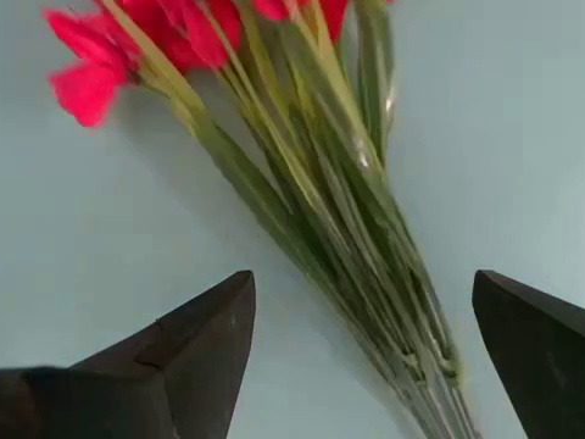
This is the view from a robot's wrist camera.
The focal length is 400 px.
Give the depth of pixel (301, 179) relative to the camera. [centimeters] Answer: 12.3 centimeters
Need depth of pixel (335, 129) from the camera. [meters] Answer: 0.121 meters
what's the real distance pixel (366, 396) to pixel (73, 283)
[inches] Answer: 4.2 inches
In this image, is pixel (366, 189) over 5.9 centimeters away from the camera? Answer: yes
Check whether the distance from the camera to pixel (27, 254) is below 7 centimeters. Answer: no
